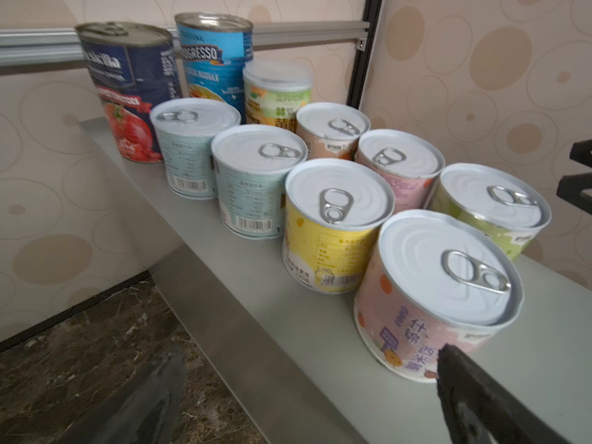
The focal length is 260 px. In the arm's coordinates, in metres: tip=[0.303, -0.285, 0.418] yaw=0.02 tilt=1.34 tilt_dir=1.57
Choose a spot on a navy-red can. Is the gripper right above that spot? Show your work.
Navy-red can: at (128, 50)
Where the gripper would land: (308, 366)
Gap right in the image ≈ -0.155 m
Gap up in the image ≈ 0.209 m
Image right, in the arm's axes = (cos(yaw), sin(yaw)) = (cos(0.02), sin(0.02)) = (1.000, 0.020)
Image up, in the arm's axes = (-sin(yaw), cos(yaw)) = (-0.020, 1.000)
Move = gap right × image right + gap up × image up = -0.155 × (1.000, 0.020) + 0.209 × (-0.020, 1.000) = (-0.159, 0.206) m
New position = tip + move = (0.303, -0.285) + (-0.159, 0.206) = (0.144, -0.079) m
Length of the move = √((-0.159)² + 0.206²) = 0.260 m
Lined up (within 0.02 m)? 0.260 ≥ 0.02, so no
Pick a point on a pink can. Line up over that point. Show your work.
Pink can: at (441, 287)
Where the gripper would land: (308, 366)
Gap right in the image ≈ 0.068 m
Gap up in the image ≈ 0.037 m
Image right, in the arm's axes = (cos(yaw), sin(yaw)) = (cos(0.02), sin(0.02)) = (1.000, 0.020)
Image up, in the arm's axes = (-sin(yaw), cos(yaw)) = (-0.020, 1.000)
Move = gap right × image right + gap up × image up = 0.068 × (1.000, 0.020) + 0.037 × (-0.020, 1.000) = (0.067, 0.038) m
New position = tip + move = (0.303, -0.285) + (0.067, 0.038) = (0.370, -0.247) m
Length of the move = √(0.067² + 0.038²) = 0.077 m
Already lined up (within 0.02 m)? 0.077 ≥ 0.02, so no
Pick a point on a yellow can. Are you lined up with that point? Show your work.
Yellow can: at (338, 196)
Where the gripper would land: (308, 366)
Gap right in the image ≈ 0.021 m
Gap up in the image ≈ 0.099 m
Image right, in the arm's axes = (cos(yaw), sin(yaw)) = (cos(0.02), sin(0.02)) = (1.000, 0.020)
Image up, in the arm's axes = (-sin(yaw), cos(yaw)) = (-0.020, 1.000)
Move = gap right × image right + gap up × image up = 0.021 × (1.000, 0.020) + 0.099 × (-0.020, 1.000) = (0.019, 0.099) m
New position = tip + move = (0.303, -0.285) + (0.019, 0.099) = (0.322, -0.186) m
Length of the move = √(0.019² + 0.099²) = 0.101 m
Lined up (within 0.02 m)? 0.101 ≥ 0.02, so no
